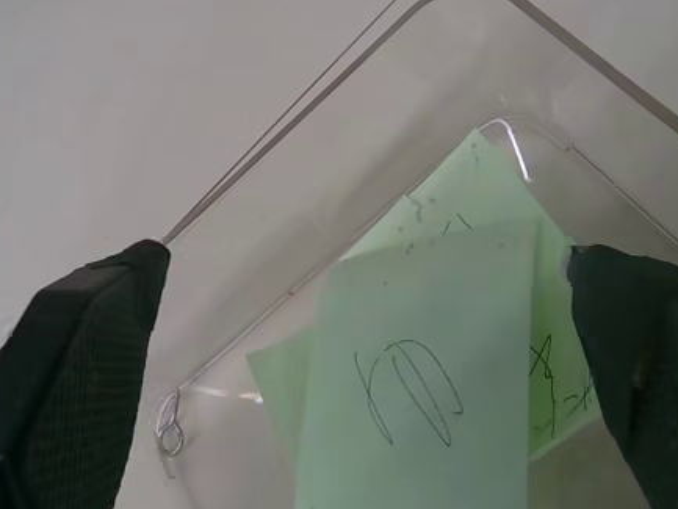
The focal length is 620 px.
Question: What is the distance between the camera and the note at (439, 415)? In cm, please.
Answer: Depth: 12.9 cm.

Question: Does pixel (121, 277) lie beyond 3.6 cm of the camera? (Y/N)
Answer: Y

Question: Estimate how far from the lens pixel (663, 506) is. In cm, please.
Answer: Roughly 7.6 cm.

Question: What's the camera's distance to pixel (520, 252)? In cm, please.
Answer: That's 13.4 cm.

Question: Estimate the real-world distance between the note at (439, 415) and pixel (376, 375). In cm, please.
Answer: approx 1.8 cm

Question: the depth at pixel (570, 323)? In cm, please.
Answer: 12.4 cm from the camera.

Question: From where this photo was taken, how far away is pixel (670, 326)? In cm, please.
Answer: Roughly 7.2 cm from the viewpoint.

